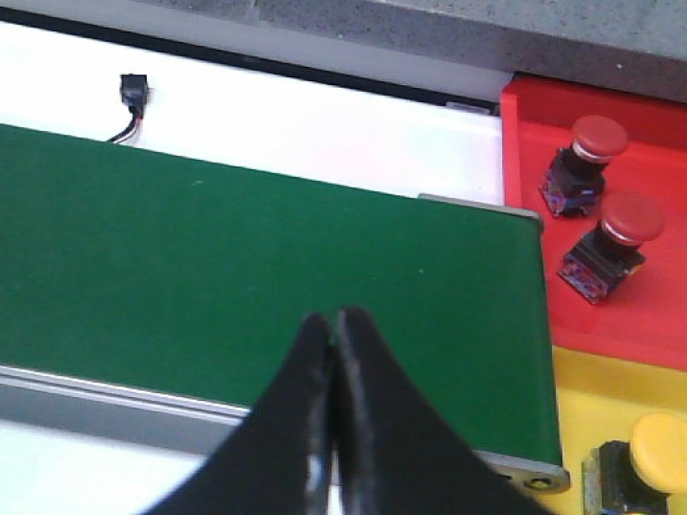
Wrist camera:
Which way, and how far, should the hand shift sideways to be centered on the yellow tray at column 605, row 393?
(a) 16.2 cm to the left
(b) 16.2 cm to the right
(b)
Which way, and how far, should the hand shift sideways to be centered on the red tray at column 681, row 315?
(a) 23.5 cm to the right
(b) 23.5 cm to the left
(a)
Which way, and how far, should the hand shift sideways to be centered on the red button at column 631, row 216?
(a) 17.9 cm to the left
(b) 17.9 cm to the right
(b)
Which way, and how far, should the hand shift sideways to be centered on the yellow button at column 669, row 452?
(a) 15.3 cm to the right
(b) 15.3 cm to the left
(a)
How far is the yellow button at column 669, row 452 displaced vertically from the end effector's aim, in the end effector frame?
(a) 15.2 cm up
(b) 15.2 cm down
(b)
